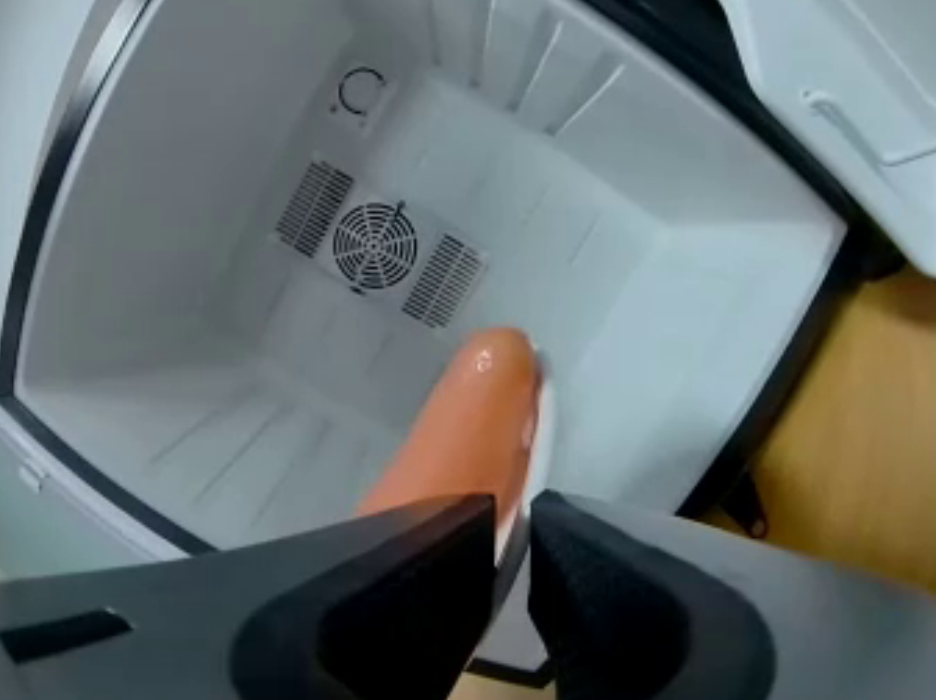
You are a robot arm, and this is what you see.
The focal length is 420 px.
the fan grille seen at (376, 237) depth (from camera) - 15.4 inches
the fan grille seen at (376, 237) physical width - 3.3 inches
